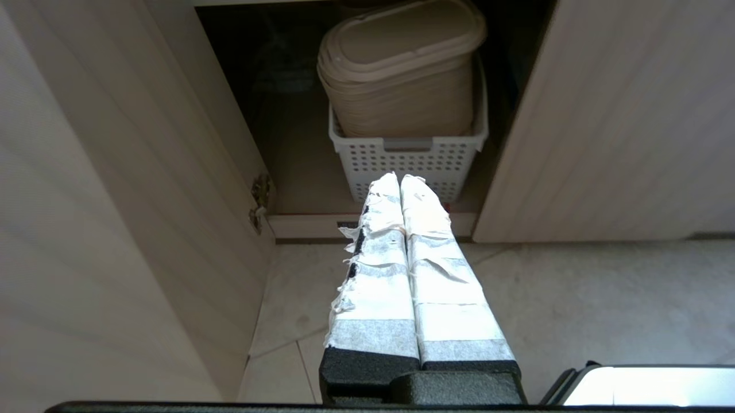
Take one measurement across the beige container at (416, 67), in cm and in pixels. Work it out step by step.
Actual size ≈ 22.9 cm
Opposite edges: (318, 71), (471, 66)
Apparent size = √((471 − 318)² + (71 − 66)²) = 153 px
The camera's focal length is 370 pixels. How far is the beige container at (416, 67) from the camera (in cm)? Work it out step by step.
Distance from the camera = focal length × actual size / apparent size = 370 × 22.9 / 153 = 55.4 cm
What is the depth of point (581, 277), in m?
0.729
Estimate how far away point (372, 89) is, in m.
0.534
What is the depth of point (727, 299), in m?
0.686
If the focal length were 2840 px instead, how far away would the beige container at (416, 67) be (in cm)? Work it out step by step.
Distance from the camera = focal length × actual size / apparent size = 2840 × 22.9 / 153 = 425.1 cm
